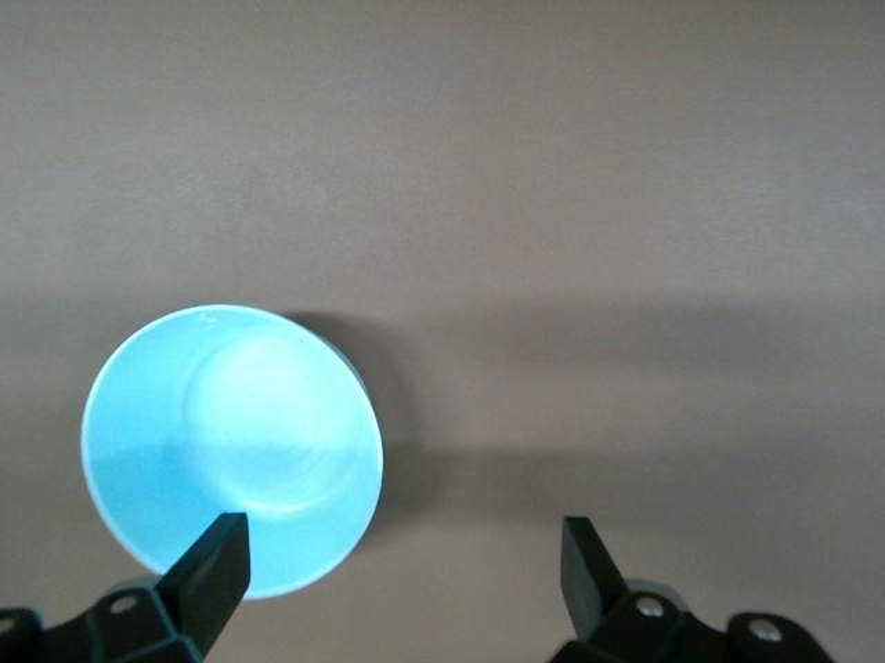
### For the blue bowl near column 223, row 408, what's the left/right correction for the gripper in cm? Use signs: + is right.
-9.2

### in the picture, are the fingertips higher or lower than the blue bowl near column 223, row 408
lower

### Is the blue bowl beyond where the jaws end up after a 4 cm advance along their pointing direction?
yes

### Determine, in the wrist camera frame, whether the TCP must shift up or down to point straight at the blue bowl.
up

